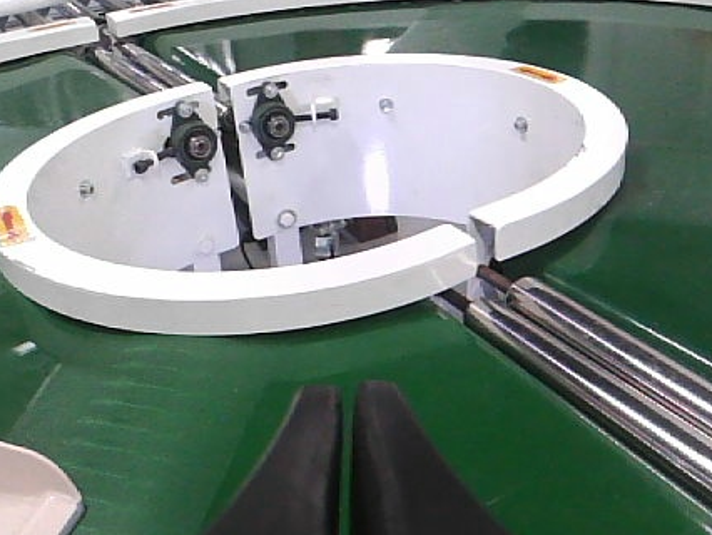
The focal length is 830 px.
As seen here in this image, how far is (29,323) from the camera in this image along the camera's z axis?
2.130 ft

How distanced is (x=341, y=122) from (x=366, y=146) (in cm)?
4.8

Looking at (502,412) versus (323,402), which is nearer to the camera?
(323,402)

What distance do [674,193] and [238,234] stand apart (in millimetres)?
588

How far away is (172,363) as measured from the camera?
58.4 cm

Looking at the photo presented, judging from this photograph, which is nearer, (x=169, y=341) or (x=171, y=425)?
(x=171, y=425)

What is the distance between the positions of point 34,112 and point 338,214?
44.3cm

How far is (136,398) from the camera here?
0.554 meters

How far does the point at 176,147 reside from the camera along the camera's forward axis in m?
1.014

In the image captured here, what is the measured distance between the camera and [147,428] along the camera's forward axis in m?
0.528

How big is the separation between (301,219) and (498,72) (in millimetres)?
350

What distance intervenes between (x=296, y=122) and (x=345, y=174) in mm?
104

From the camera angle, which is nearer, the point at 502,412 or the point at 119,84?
the point at 502,412

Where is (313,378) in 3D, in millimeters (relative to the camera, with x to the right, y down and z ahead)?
(-29, 75, 558)

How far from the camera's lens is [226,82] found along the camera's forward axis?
1058 millimetres

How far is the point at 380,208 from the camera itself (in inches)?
45.72

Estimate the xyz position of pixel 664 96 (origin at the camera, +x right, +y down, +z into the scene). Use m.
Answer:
(0.371, -0.207, 0.997)

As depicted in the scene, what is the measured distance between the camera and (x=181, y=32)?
4.892ft

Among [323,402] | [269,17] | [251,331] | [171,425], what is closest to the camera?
[323,402]

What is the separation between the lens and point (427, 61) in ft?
3.502

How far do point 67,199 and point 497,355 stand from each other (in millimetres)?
530

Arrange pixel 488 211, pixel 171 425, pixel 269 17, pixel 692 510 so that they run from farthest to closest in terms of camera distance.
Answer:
pixel 269 17 → pixel 488 211 → pixel 171 425 → pixel 692 510

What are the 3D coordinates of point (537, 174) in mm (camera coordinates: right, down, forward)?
(214, -110, 973)
